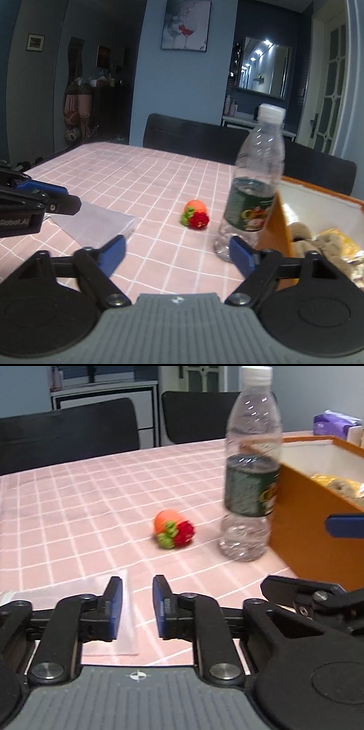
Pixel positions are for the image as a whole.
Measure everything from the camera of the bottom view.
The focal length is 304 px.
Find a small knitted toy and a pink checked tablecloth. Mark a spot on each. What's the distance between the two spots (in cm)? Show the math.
Small knitted toy: at (173, 529), depth ≈ 37.5 cm
Pink checked tablecloth: at (39, 516), depth ≈ 48.7 cm
Gap across the image ≈ 20.9 cm
Depth gap = 48.7 - 37.5 = 11.2 cm
Total distance = √(gap across the image² + depth gap²) = √(20.9² + 11.2²) = 23.7 cm
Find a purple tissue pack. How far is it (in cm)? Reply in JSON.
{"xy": [334, 423], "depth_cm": 78.3}
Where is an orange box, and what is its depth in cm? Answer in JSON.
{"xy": [311, 538], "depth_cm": 28.7}
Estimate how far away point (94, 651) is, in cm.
25.3
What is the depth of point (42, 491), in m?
0.576
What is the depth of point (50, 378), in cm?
216.5
